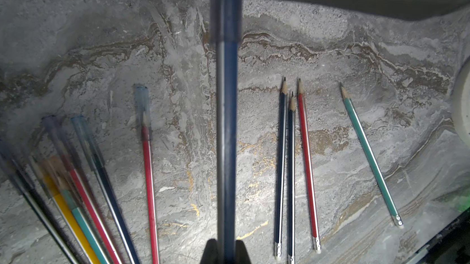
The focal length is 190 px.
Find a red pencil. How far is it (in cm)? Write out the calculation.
Location: (302, 110)
Edge pixels: (298, 79), (317, 253)
Size in the image = √((317 − 298)² + (253 − 79)²) = 175 px
Physical size ≈ 18.4 cm
Distance from the camera = focal length × physical size ÷ size in the image = 190 × 18.4 ÷ 175 = 20.0 cm
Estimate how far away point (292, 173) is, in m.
0.203
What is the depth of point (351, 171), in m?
0.222
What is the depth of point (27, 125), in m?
0.164
